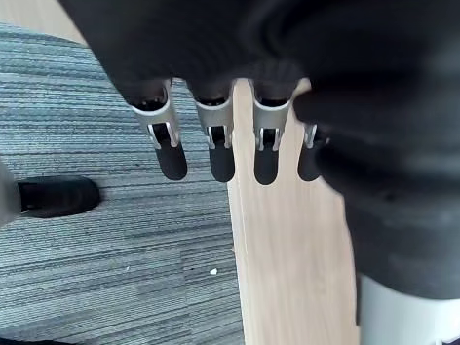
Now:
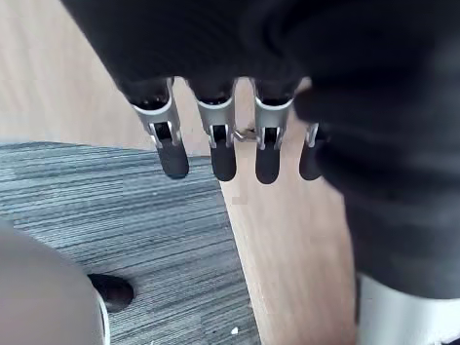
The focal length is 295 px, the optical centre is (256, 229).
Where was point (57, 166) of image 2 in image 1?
[46, 64]
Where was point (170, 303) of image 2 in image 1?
[150, 233]
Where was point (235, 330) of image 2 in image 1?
[214, 271]
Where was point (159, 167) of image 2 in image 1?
hidden
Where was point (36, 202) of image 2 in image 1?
[19, 99]
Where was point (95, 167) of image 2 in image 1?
[86, 73]
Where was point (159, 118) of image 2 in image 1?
on the gripper
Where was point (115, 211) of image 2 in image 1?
[102, 126]
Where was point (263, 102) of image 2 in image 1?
on the gripper
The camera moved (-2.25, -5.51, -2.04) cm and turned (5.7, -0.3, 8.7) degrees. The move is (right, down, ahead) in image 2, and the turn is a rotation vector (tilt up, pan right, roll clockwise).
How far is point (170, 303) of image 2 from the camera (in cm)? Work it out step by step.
Same point in image 1: (150, 233)
Lens distortion: small
Corrected for the turn = (150, 233) rotated by (-5.7, 0.3, -8.7) degrees = (155, 278)
Shift in y = 278 − 303 = -25 px
Pixels from centre = 278 − 229 = 49 px
Depth = (focal length × move down − pixels from centre × move ahead) ÷ shift = (295 × (-5.51) − 49 × (-2.04)) ÷ (-25) = (-1625.45 − (-99.96)) ÷ (-25) = -1525.49 ÷ (-25) = 61.0 cm
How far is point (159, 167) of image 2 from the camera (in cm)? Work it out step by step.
Same point in image 1: hidden, so can't triangulate
Estimated depth ≈ 62.9 cm
